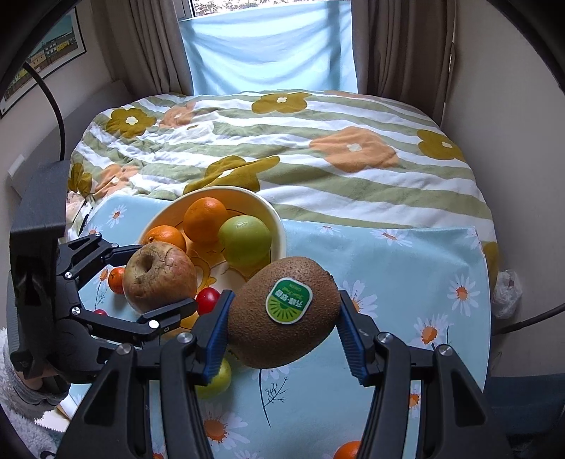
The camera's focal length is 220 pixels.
The green fruit seen at (246, 239) is roughly five centimetres across.
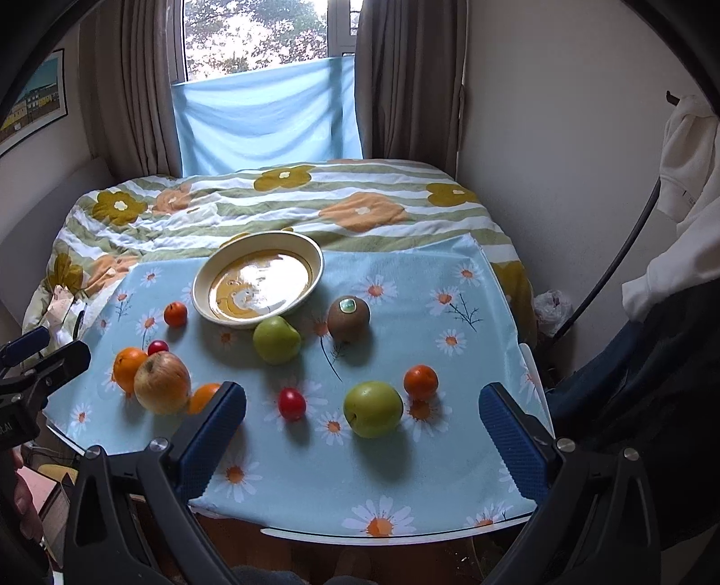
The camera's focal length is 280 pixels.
The orange seen at (421, 382) is roughly four centimetres across.
